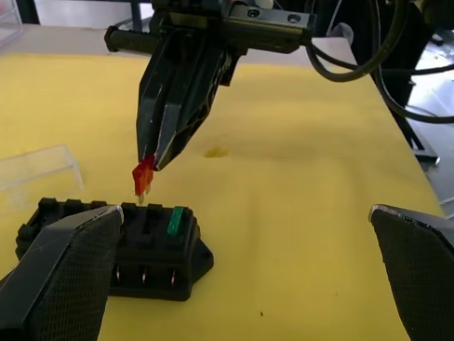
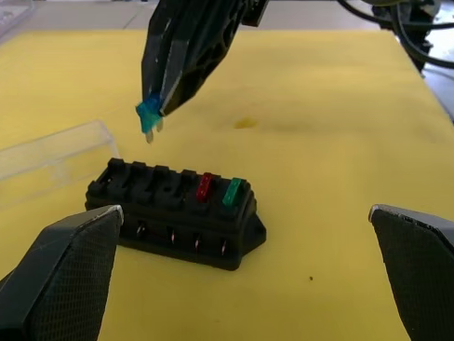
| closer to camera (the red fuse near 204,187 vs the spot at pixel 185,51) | The spot at pixel 185,51 |
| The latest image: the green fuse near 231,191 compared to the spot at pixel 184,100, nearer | The spot at pixel 184,100 |
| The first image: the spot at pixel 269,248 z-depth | 21 cm |
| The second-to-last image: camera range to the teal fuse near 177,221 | 18 cm |
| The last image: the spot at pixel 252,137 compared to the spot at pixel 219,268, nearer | The spot at pixel 219,268 |
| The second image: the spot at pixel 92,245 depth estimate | 8 cm |
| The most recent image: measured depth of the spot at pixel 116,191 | 19 cm |
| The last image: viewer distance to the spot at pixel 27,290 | 6 cm |
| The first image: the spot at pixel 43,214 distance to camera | 19 cm |
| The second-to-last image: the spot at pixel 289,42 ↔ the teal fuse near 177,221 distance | 11 cm |
